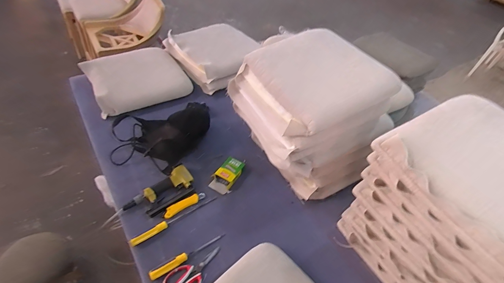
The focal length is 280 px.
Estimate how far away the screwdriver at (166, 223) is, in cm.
95.4
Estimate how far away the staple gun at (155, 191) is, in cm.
100.5
